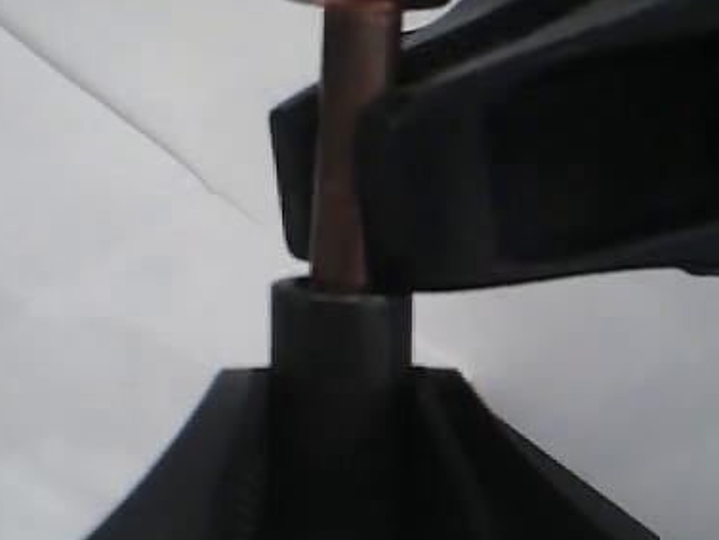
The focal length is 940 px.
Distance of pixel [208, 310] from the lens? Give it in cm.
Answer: Around 63.6 centimeters
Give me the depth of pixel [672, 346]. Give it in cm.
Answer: Around 69.7 centimeters
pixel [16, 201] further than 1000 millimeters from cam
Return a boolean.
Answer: False
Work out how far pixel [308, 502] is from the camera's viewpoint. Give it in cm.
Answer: Around 10.8 centimeters
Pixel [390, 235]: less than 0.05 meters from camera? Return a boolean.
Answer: False
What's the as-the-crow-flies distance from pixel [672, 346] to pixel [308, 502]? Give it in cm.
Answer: Around 63.3 centimeters
